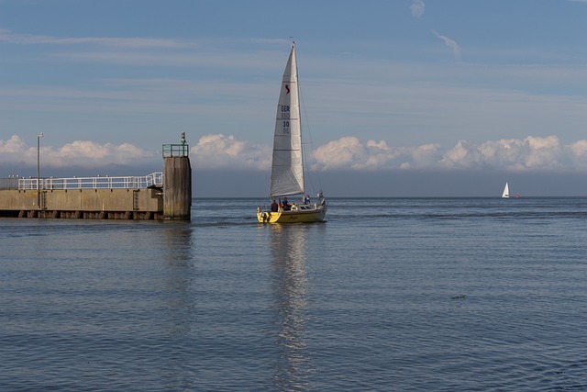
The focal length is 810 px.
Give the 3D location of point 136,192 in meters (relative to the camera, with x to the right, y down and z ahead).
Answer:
(-15.35, -0.36, 79.50)

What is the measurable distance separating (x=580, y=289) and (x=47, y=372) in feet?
63.2

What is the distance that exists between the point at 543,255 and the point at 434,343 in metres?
26.4

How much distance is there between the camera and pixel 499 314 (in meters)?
23.2

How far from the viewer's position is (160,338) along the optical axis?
1989 cm

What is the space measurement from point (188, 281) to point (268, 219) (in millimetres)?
41570

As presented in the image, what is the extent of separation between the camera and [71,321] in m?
22.1

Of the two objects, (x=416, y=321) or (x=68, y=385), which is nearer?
(x=68, y=385)

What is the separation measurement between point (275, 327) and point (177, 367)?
469 cm

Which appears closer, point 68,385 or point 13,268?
point 68,385

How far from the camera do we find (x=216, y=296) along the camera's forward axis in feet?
88.7

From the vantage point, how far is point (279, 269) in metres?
35.8

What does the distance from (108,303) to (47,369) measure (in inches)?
340

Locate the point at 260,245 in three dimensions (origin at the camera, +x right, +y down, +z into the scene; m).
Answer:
(-2.07, 3.06, 50.34)

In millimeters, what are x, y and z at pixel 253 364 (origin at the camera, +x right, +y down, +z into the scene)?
(-841, 3556, 17172)

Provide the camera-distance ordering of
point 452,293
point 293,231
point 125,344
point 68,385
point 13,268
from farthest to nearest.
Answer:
point 293,231
point 13,268
point 452,293
point 125,344
point 68,385

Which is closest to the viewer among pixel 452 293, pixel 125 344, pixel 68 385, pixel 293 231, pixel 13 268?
pixel 68 385

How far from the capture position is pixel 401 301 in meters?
25.6

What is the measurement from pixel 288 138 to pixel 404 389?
58.9 m

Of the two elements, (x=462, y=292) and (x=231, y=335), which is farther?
(x=462, y=292)

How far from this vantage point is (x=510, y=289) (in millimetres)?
28625

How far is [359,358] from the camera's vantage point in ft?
58.1

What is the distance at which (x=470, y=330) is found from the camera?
20844 millimetres
